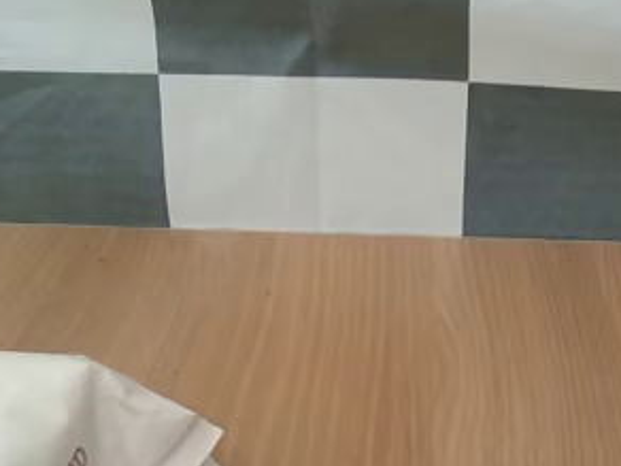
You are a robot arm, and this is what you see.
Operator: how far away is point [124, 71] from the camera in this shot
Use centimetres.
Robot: ~43.4 cm
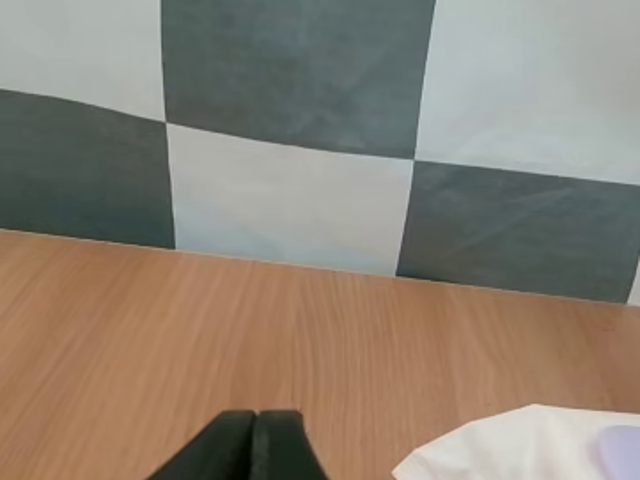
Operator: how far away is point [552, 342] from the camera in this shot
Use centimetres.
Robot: ~40.1 cm
